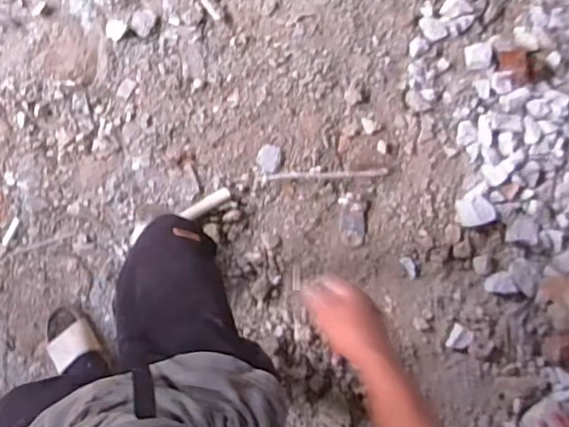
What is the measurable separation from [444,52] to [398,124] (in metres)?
0.260

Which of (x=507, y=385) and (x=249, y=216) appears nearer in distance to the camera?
(x=249, y=216)

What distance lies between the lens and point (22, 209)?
1.182 metres

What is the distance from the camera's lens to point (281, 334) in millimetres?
1367

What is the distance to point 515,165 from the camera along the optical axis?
1.621m

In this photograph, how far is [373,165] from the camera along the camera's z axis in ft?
4.939

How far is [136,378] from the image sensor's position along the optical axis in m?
0.520

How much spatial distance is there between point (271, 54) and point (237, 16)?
0.464 ft

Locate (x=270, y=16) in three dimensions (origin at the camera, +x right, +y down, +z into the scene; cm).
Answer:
(-4.7, -54.8, 143.9)

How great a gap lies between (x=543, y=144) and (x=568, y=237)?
0.885ft

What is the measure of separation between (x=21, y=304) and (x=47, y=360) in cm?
14.6

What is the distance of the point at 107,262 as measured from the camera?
124.9 cm

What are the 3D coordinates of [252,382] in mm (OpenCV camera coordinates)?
(-40, 179, 578)

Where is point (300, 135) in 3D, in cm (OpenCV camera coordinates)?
(3.1, -21.3, 143.9)

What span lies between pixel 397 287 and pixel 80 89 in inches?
38.60

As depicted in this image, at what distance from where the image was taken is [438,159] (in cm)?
158.3

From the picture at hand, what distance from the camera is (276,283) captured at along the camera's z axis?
4.565 ft

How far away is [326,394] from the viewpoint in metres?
1.394

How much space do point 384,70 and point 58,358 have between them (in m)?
1.150
